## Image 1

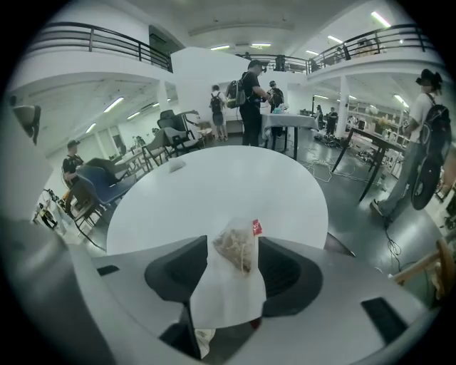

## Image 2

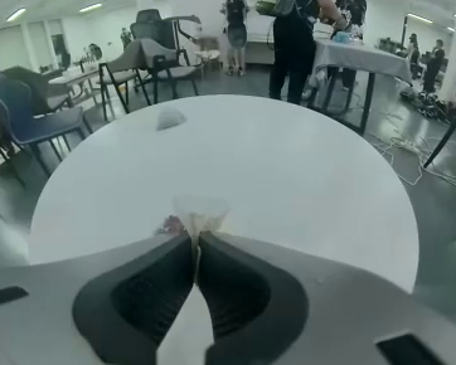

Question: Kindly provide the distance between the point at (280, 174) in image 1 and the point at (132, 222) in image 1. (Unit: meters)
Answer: ~0.37 metres

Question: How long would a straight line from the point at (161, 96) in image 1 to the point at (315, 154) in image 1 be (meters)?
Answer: ~4.71 metres

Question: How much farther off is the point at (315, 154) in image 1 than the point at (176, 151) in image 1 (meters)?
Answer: ~0.32 metres

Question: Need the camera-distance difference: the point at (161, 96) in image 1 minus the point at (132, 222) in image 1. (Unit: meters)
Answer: ~2.40 metres

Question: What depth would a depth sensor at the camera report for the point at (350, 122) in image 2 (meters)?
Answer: ~1.85 metres

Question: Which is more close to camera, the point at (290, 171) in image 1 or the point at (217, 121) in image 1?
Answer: The point at (290, 171) in image 1

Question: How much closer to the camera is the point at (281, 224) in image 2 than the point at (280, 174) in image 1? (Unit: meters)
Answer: 0.05 metres

